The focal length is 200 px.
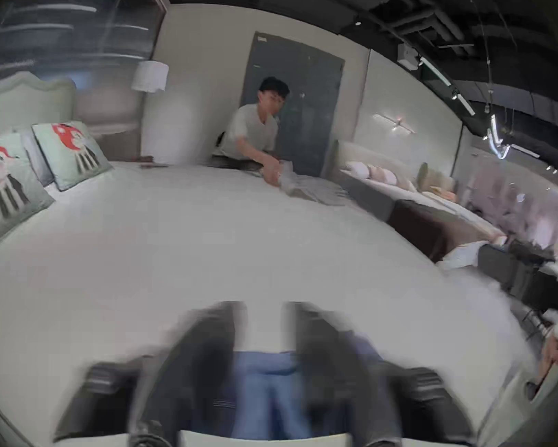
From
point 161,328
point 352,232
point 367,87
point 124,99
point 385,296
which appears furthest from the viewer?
point 367,87

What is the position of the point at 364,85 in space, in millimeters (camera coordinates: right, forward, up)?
(1440, 2500, 2251)

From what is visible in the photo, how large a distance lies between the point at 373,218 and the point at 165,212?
86.8 centimetres

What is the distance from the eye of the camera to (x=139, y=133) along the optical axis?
6.403 feet

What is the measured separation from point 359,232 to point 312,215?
0.183 metres

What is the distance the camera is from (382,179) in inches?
103.66

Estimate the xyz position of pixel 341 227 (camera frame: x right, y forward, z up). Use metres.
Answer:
(0.228, 0.684, -0.014)

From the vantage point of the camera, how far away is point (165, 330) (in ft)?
0.696

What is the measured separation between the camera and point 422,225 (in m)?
1.379

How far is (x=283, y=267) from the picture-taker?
0.409m

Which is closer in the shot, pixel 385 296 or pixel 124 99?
pixel 385 296

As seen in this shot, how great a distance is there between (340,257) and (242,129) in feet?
3.370

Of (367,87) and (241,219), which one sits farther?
(367,87)

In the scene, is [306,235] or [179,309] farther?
[306,235]

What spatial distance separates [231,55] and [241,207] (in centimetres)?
256.4

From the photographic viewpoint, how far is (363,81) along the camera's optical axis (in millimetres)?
2478

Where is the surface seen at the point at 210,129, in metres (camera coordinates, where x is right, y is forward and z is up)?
(-0.897, 2.289, 1.256)

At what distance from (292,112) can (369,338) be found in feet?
9.416

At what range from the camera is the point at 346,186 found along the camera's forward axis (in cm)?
260.1

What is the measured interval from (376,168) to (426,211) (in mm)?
1348

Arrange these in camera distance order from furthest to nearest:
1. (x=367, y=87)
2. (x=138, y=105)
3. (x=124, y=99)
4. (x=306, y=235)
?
(x=367, y=87) → (x=138, y=105) → (x=124, y=99) → (x=306, y=235)

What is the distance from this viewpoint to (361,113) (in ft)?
8.882

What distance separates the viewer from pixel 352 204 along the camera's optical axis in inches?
39.46
